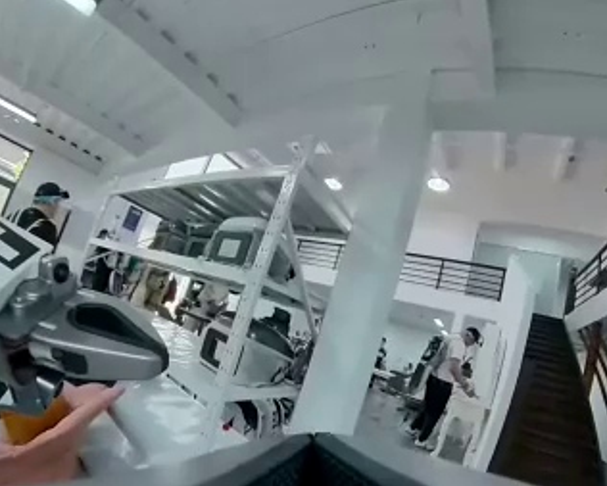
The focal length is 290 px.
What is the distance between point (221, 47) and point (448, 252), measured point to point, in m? 6.67 meters
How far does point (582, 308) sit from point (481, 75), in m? 5.23 meters
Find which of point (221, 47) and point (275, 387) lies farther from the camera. point (221, 47)
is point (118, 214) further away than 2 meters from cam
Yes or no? yes
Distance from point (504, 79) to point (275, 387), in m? 1.95 meters
